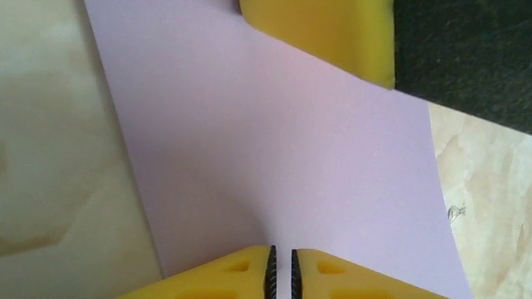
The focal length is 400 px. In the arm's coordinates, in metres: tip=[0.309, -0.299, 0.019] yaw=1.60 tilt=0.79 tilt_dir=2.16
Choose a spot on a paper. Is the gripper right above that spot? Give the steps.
Paper: pixel (259, 145)
Going straight down, the gripper lands at: (274, 261)
Gap right in the picture ~ -0.004 m
Gap up in the picture ~ 0.029 m
Picture right, in the arm's axes = (cos(yaw), sin(yaw)) = (cos(1.60), sin(1.60)) = (-0.029, 1.000)
Picture up, in the arm's axes = (-sin(yaw), cos(yaw)) = (-1.000, -0.029)
Move = gap right * picture right + gap up * picture up = -0.004 * (-0.029, 1.000) + 0.029 * (-1.000, -0.029) = (-0.029, -0.005) m
Target = tip + move = (0.309, -0.299) + (-0.029, -0.005) = (0.280, -0.304) m
Length of the move = sqrt((-0.029)**2 + (-0.005)**2) = 0.029 m
Lined up (within 0.02 m)? 0.029 >= 0.02, so no
